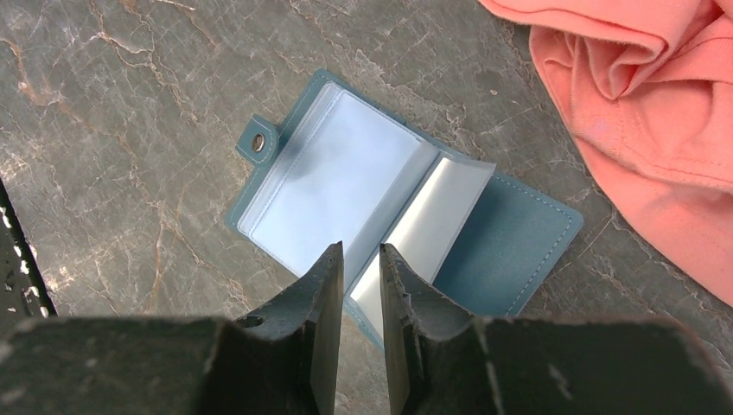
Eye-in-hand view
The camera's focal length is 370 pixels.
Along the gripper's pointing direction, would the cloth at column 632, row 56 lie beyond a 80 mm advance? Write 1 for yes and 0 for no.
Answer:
0
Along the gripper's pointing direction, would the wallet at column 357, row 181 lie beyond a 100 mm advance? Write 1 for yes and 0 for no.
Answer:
0
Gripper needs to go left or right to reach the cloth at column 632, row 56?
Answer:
Right, no doubt.
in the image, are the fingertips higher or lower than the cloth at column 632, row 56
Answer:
In the image, the fingertips appear lower than the cloth at column 632, row 56.
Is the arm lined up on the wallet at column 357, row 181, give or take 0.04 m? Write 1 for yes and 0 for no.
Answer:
1
